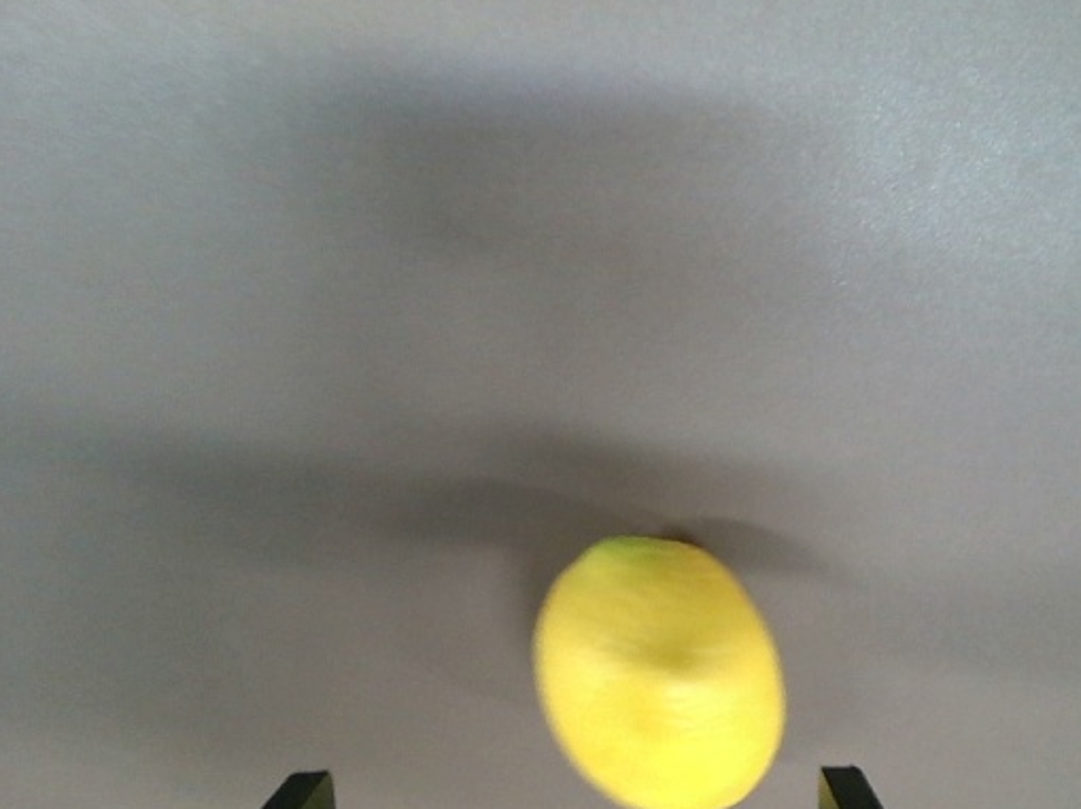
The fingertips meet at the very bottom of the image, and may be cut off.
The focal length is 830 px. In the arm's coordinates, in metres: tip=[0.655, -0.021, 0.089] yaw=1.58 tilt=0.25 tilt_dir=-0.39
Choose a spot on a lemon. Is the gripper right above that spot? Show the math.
Lemon: at (661, 676)
Spot straight below the gripper: (599, 691)
Offset right in the image ~ 0.015 m
Offset up in the image ~ 0.006 m
Image right, in the arm's axes = (cos(yaw), sin(yaw)) = (cos(1.58), sin(1.58)) = (-0.009, 1.000)
Image up, in the arm's axes = (-sin(yaw), cos(yaw)) = (-1.000, -0.009)
Move = offset right * image right + offset up * image up = 0.015 * (-0.009, 1.000) + 0.006 * (-1.000, -0.009) = (-0.006, 0.015) m
Target = tip + move = (0.655, -0.021) + (-0.006, 0.015) = (0.649, -0.006) m
Distance to move = sqrt((-0.006)**2 + 0.015**2) = 0.016 m
Lined up (within 0.02 m)? 0.016 < 0.02, so yes
